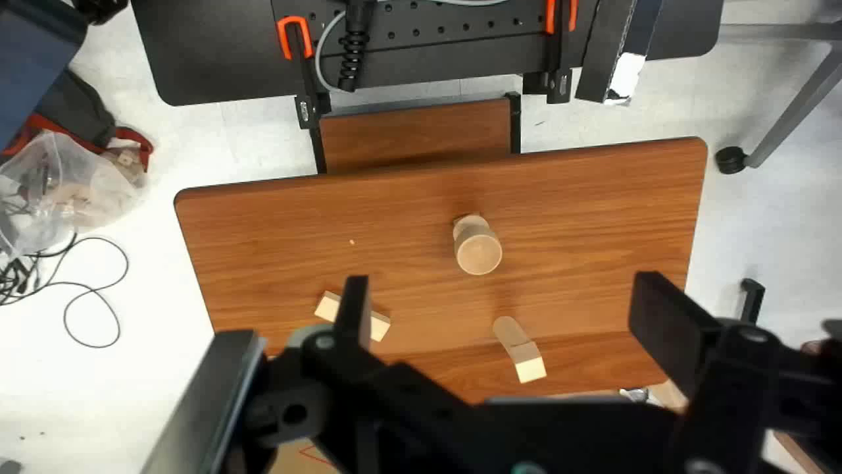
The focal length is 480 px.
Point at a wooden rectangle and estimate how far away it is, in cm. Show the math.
Position in the image: (589, 209)
Endpoints: (207, 306), (688, 260)
Apparent size = √((688 − 207)² + (306 − 260)²) = 483 px
Real size ≈ 59.4 cm
Distance = focal length × real size / apparent size = 480 × 59.4 / 483 = 59.0 cm
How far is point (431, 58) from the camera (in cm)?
48.5
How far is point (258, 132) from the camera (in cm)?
124.2
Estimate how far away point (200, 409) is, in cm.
9.0
